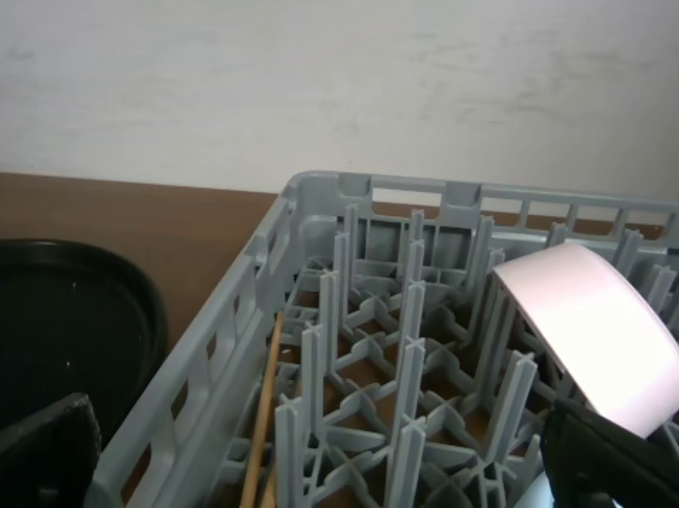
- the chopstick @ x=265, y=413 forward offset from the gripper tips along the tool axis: 0.148 m
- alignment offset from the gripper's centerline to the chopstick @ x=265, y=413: 0.031 m left and 0.142 m down
